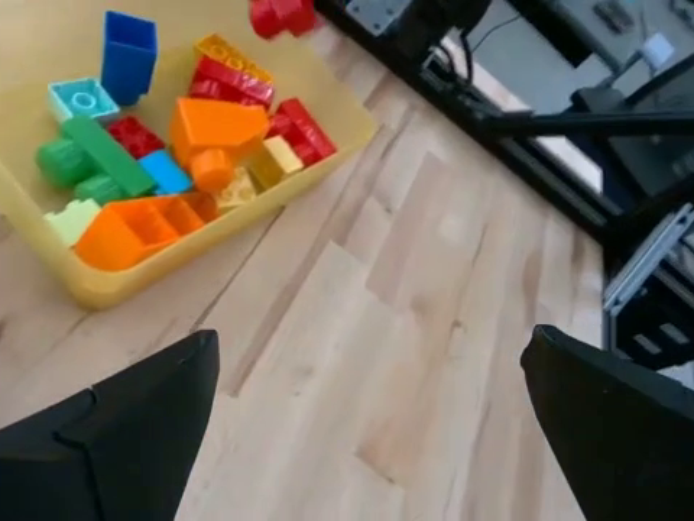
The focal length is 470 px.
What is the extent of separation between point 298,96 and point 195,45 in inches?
3.66

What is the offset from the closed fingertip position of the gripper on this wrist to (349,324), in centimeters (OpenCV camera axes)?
(-0.5, 2.9, 24.5)

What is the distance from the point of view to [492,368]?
0.412 m

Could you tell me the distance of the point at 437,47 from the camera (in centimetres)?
54.8

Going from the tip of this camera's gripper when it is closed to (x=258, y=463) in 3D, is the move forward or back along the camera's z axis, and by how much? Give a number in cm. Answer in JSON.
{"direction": "forward", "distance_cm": 16.3}

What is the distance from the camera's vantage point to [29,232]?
243 millimetres

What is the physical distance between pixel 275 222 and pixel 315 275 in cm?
5.3

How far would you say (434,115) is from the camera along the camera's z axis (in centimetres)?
56.6

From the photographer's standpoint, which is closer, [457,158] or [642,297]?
[457,158]

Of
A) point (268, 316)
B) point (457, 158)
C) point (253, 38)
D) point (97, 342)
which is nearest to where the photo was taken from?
point (97, 342)

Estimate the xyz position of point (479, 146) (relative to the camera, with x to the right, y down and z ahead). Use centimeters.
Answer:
(16.2, -14.0, 58.5)

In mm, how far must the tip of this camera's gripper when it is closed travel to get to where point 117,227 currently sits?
177

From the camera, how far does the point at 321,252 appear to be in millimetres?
375

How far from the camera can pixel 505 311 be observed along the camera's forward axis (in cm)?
45.8

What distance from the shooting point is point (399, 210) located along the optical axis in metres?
0.449

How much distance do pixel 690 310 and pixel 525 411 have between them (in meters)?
0.391

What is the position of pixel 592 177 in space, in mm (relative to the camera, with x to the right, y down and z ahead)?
(362, -123, 705)

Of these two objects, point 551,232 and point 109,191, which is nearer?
point 109,191

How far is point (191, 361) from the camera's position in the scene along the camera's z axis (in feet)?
0.286

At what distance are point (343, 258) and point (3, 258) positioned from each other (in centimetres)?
23.0

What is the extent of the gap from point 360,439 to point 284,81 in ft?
0.967

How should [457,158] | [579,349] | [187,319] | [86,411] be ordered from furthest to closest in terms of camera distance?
[457,158]
[187,319]
[579,349]
[86,411]

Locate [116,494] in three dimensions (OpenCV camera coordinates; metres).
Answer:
(-0.033, 0.033, 0.064)

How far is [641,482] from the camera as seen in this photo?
0.073 m

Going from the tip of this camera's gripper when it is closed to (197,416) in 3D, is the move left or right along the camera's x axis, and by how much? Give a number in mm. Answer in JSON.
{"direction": "left", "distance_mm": 36}

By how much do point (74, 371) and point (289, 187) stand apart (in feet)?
0.582

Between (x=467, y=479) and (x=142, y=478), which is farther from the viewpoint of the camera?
(x=467, y=479)
